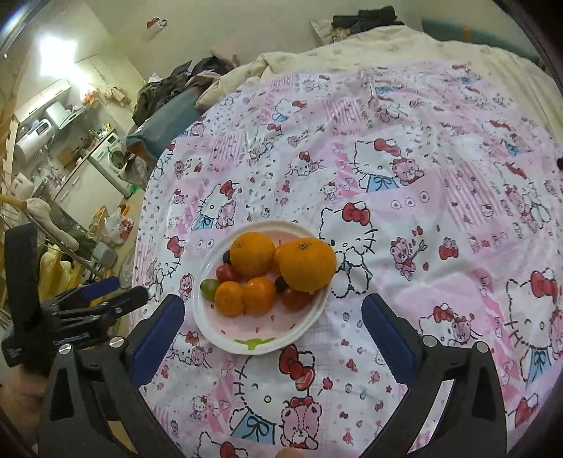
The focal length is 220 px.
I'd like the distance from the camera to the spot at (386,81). Depth: 433 mm.
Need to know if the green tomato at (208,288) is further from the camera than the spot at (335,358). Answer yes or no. Yes.
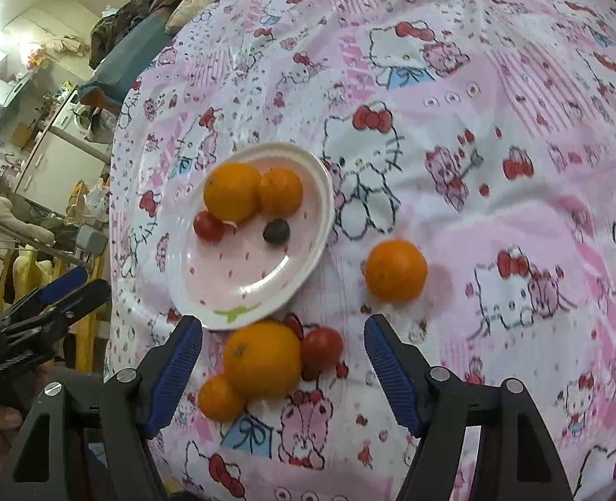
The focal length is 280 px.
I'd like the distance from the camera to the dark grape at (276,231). Depth: 243 mm.
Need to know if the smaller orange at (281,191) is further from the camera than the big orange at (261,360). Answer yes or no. Yes.
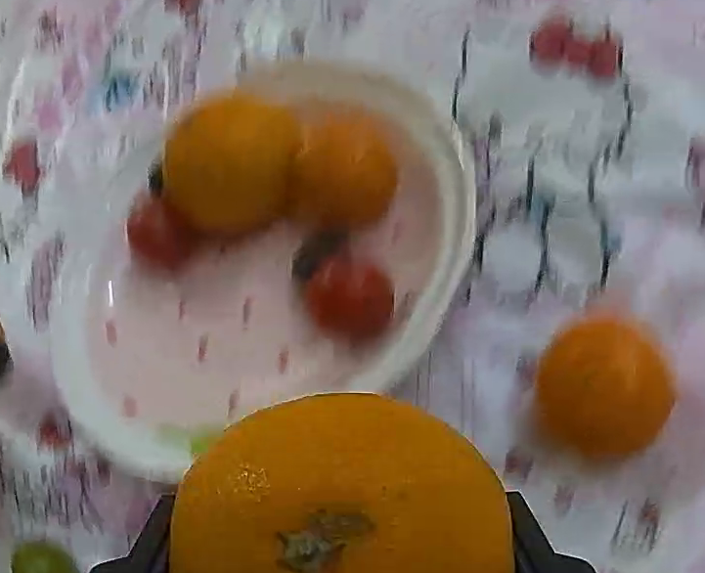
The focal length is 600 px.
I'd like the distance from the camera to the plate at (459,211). Depth: 207 mm.
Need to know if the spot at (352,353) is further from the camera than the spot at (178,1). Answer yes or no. No.
